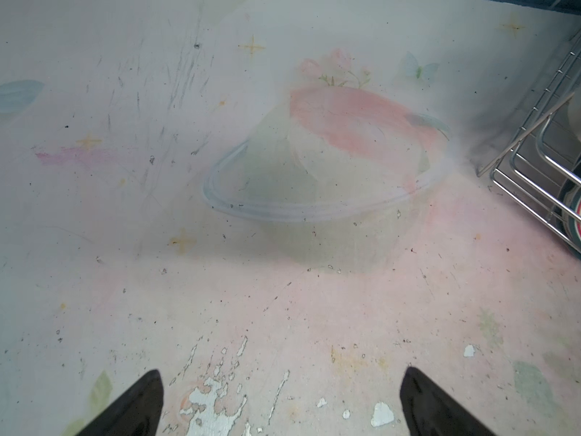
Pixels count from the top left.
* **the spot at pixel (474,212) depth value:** 0.266 m
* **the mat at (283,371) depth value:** 0.207 m
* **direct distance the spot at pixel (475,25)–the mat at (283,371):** 0.436 m
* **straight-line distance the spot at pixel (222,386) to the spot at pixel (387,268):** 0.183 m
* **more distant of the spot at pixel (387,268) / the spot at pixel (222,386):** the spot at pixel (387,268)
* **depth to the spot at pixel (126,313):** 0.206 m
